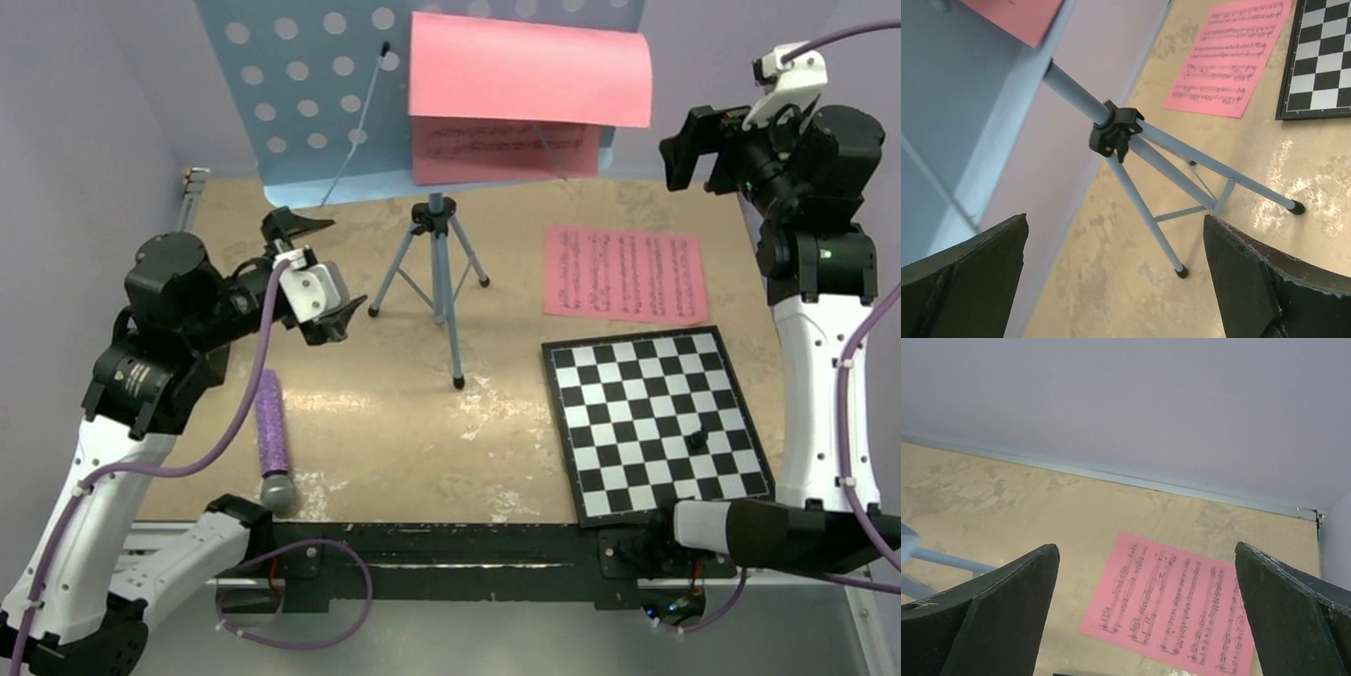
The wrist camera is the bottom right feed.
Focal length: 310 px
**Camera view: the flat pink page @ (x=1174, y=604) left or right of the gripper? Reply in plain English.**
I'd say right.

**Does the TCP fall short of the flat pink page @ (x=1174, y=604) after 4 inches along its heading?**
yes

